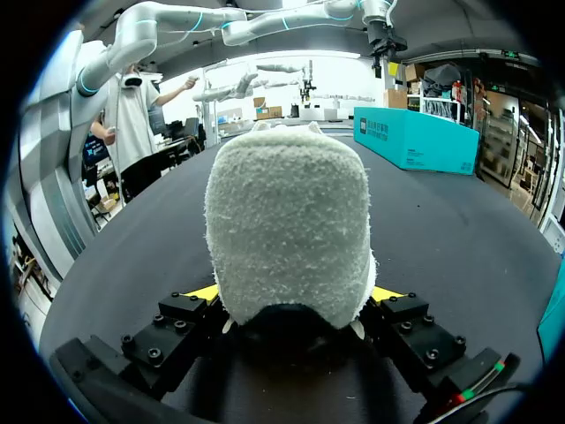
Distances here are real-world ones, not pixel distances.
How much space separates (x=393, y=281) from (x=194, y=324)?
0.475ft

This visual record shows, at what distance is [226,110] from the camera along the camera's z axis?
3649 mm

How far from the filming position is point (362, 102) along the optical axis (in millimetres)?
3342

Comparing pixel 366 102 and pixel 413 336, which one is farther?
pixel 366 102

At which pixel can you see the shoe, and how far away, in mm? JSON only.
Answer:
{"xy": [287, 230], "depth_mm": 57}

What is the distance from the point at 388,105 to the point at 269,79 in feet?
5.527

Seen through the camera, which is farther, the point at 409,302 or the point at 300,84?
the point at 300,84

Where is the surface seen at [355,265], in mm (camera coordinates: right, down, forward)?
(23, 18, 65)

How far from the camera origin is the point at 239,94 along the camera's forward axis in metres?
1.400

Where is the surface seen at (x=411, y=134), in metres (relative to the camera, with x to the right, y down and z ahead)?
(0.255, -0.181, 0.316)

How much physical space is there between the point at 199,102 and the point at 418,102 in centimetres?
429.0

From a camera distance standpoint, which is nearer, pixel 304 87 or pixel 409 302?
pixel 409 302

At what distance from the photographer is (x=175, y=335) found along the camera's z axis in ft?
0.164

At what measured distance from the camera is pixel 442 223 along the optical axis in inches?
7.45

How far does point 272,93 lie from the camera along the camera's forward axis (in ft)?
11.203

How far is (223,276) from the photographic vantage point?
0.065 m

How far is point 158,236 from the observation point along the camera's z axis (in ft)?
0.667

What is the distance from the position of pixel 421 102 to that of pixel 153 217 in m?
4.397
